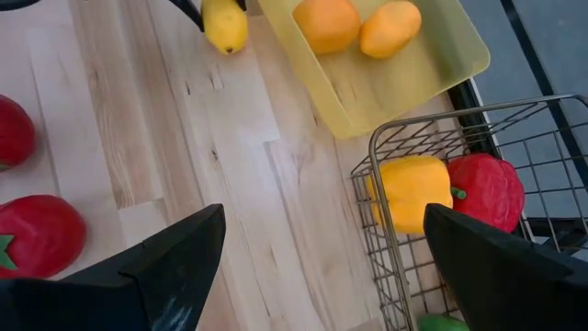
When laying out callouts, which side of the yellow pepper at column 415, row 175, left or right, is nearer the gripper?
left
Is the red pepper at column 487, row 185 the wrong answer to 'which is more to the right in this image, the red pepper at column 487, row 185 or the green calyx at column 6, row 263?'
no
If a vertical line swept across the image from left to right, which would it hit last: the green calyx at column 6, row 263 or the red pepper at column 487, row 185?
the red pepper
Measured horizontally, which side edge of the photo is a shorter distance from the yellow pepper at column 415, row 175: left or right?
right
